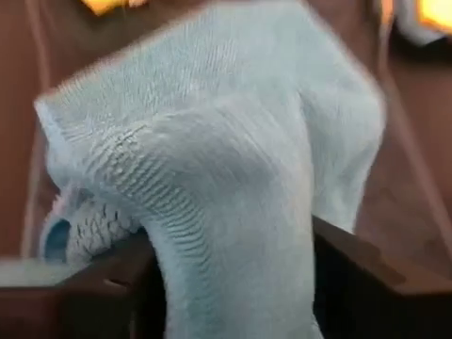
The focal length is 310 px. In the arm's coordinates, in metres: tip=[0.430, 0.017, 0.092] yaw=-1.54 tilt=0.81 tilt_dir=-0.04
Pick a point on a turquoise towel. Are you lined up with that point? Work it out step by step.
Turquoise towel: at (215, 179)
Where the gripper would land if lowered straight down: (235, 223)
Gap right in the picture ≈ -0.010 m
Gap up in the picture ≈ 0.001 m
Picture right, in the arm's axes = (cos(yaw), sin(yaw)) = (cos(-1.54), sin(-1.54)) = (0.031, -1.000)
Picture up, in the arm's axes = (-sin(yaw), cos(yaw)) = (1.000, 0.031)
Move = gap right × picture right + gap up × picture up = -0.010 × (0.031, -1.000) + 0.001 × (1.000, 0.031) = (0.001, 0.010) m
Goal = tip + move = (0.430, 0.017) + (0.001, 0.010) = (0.431, 0.027) m
Length of the move = √(0.001² + 0.010²) = 0.010 m
Lined up (within 0.02 m)? 0.010 < 0.02, so yes
